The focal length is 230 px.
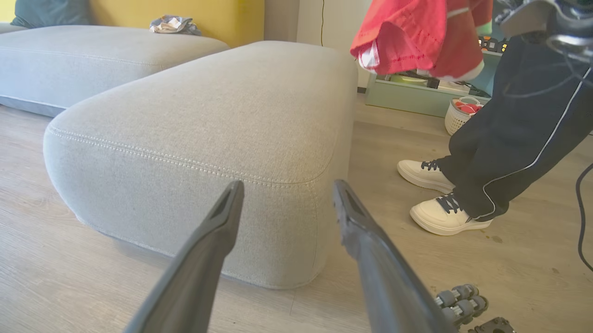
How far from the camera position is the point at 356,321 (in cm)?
47.4

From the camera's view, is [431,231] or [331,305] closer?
[331,305]

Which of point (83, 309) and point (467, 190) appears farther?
point (467, 190)

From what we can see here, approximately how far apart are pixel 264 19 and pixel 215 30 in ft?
1.064

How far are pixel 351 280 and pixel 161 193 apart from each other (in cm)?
46.7

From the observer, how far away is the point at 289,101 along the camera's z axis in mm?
458

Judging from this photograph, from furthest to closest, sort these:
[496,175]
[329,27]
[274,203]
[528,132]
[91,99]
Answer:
[329,27]
[496,175]
[528,132]
[91,99]
[274,203]

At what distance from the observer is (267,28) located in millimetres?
1347

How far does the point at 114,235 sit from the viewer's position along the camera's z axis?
46.0cm

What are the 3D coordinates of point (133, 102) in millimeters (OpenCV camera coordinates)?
(-295, -106, 412)

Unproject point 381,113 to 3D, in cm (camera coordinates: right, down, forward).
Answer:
(54.8, -29.6, 143.1)

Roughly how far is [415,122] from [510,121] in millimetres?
879

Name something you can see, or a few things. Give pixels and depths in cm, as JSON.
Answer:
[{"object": "wood floor", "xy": [70, 278], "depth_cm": 48.7}, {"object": "grey seat", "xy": [209, 115], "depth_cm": 38.7}]

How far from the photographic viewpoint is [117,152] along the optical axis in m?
0.345

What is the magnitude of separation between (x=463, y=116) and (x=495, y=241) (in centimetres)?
73.1

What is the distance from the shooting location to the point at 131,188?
35.5 centimetres

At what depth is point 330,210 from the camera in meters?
0.351

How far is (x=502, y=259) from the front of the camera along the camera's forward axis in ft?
2.068
